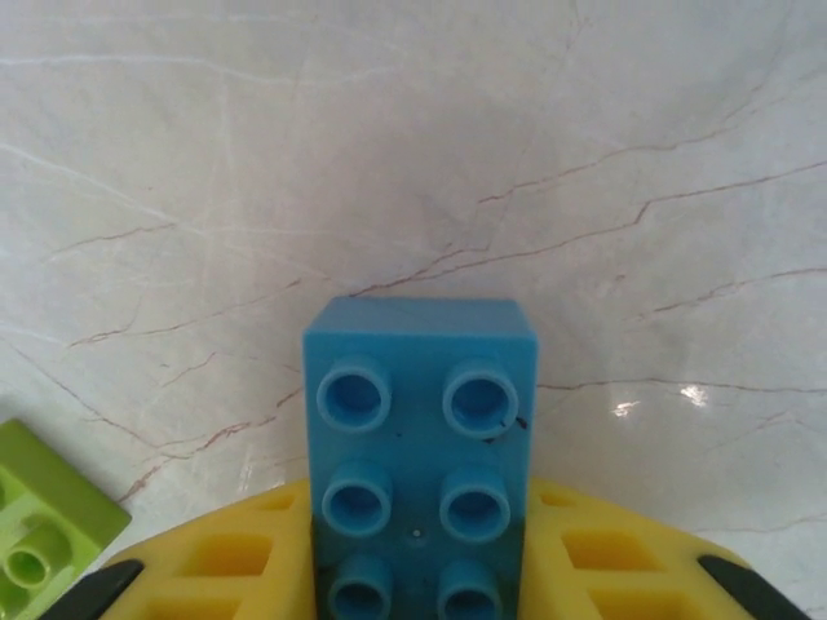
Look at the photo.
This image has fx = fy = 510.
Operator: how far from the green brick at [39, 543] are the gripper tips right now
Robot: roughly 7.0 centimetres
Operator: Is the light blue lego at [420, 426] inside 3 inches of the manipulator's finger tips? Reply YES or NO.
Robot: YES
